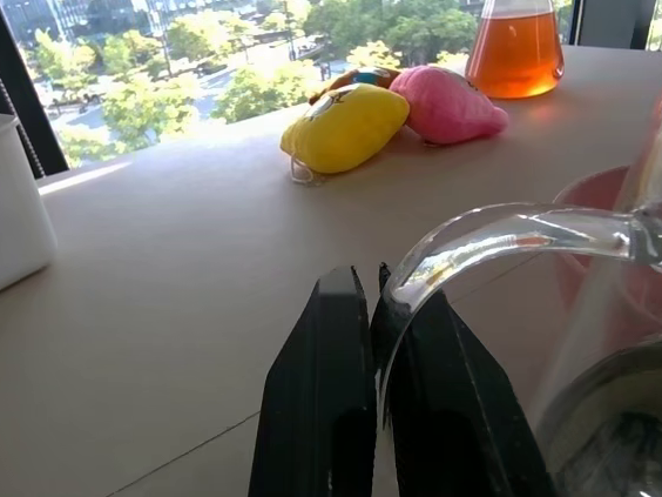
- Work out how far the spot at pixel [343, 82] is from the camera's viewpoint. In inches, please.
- 18.2 inches
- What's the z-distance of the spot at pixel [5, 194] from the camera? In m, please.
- 0.291 metres
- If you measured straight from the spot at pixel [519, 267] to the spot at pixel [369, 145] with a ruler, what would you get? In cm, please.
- 18.8 centimetres
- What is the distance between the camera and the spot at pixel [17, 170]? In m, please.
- 0.294 metres
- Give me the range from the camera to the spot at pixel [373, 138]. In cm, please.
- 39.8 centimetres
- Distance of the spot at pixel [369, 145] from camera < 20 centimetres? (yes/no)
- No
